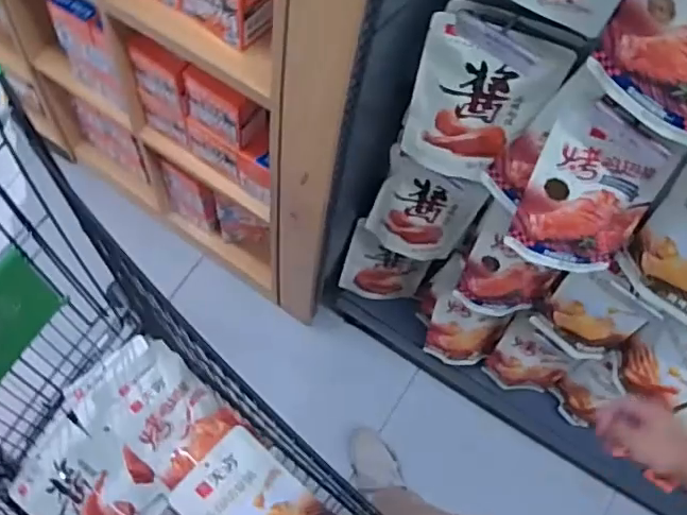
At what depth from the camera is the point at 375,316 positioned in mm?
1466

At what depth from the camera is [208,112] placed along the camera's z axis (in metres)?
1.029

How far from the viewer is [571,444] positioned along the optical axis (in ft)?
4.642

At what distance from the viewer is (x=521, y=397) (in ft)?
4.606

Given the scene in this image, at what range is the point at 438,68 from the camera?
79.2 centimetres

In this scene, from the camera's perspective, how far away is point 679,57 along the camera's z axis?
54.9 cm

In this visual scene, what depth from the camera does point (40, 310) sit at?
91.2 cm
